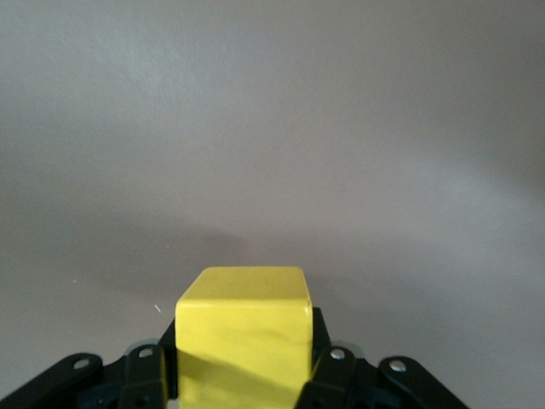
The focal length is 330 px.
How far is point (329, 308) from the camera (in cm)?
22.7
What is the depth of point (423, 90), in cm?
20.9
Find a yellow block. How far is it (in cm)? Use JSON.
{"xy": [244, 317], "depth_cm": 11.9}
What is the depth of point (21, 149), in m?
0.215
